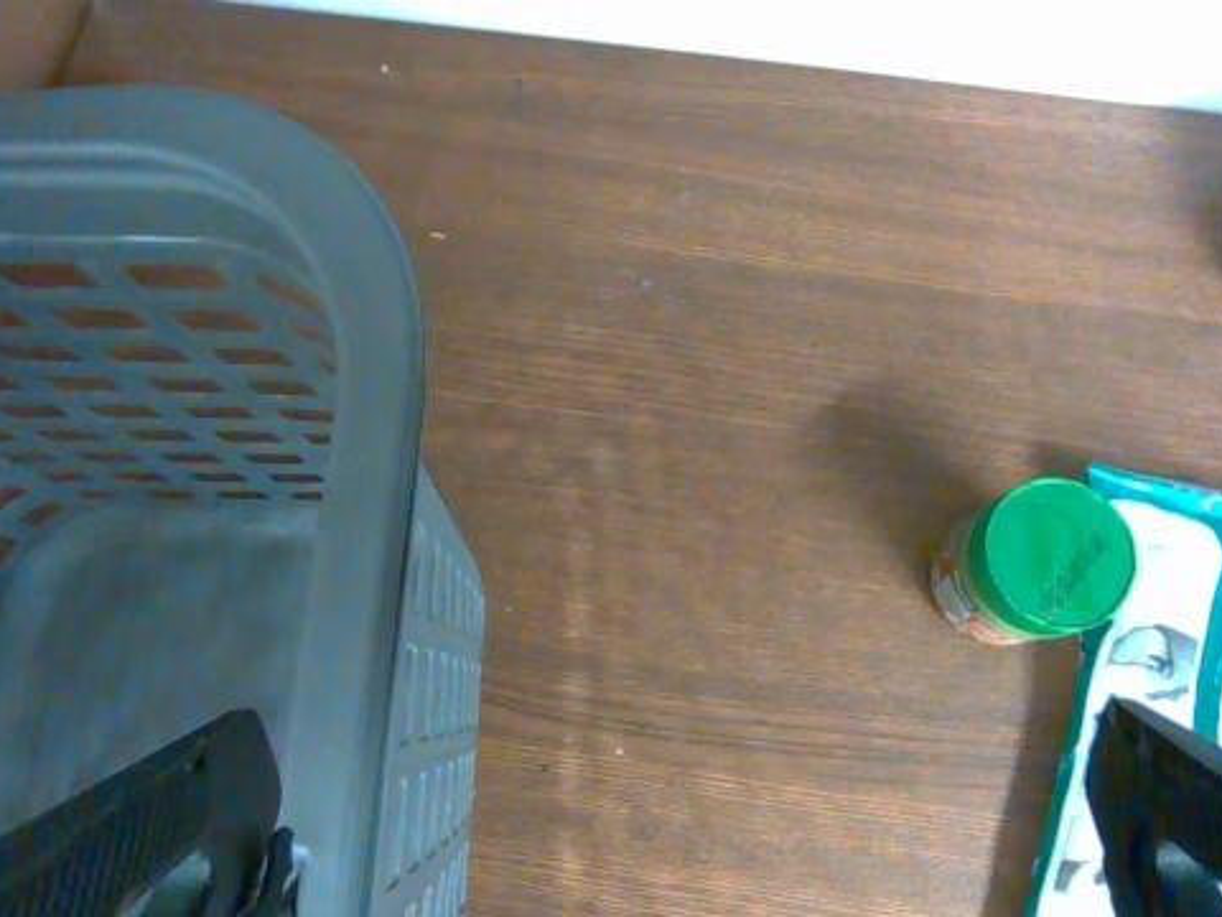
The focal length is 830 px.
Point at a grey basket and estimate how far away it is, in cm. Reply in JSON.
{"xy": [166, 548], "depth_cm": 41.5}
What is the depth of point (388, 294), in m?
0.169
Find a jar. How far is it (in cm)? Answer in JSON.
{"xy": [1037, 556], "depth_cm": 35.5}
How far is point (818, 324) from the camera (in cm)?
47.7
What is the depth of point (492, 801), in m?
0.401
